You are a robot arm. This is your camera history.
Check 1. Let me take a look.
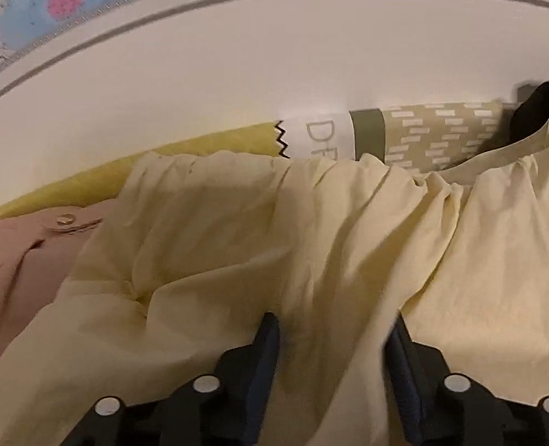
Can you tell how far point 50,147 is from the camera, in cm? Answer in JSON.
{"answer_cm": 24.5}
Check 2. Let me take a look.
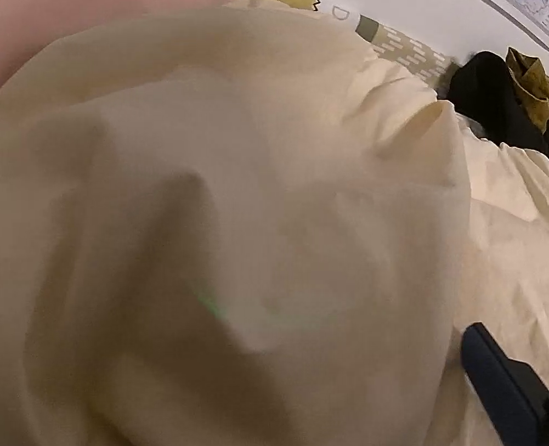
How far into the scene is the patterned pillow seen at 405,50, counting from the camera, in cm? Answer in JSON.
{"answer_cm": 32.5}
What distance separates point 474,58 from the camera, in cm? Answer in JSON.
{"answer_cm": 31.3}
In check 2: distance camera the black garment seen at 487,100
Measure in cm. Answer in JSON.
{"answer_cm": 29.3}
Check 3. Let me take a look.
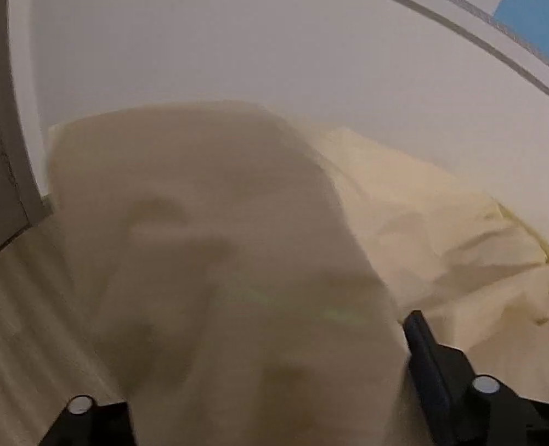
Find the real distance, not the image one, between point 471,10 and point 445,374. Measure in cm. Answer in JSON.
{"answer_cm": 23.8}
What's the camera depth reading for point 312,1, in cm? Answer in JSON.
{"answer_cm": 25.0}
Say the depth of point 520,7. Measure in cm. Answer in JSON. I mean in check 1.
{"answer_cm": 17.9}
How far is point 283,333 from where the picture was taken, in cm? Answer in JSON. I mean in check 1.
{"answer_cm": 11.3}
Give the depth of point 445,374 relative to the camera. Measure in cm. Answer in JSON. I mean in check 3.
{"answer_cm": 7.0}
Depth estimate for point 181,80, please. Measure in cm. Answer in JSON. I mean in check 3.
{"answer_cm": 41.4}
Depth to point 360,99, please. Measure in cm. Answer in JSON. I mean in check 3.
{"answer_cm": 28.7}
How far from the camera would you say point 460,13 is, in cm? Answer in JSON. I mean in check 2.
{"answer_cm": 31.2}
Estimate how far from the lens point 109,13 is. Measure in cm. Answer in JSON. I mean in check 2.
{"answer_cm": 13.9}
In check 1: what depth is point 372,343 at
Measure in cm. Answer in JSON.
{"answer_cm": 9.5}
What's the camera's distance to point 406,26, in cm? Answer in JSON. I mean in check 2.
{"answer_cm": 33.1}
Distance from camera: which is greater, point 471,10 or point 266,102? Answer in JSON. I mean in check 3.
{"answer": "point 266,102"}
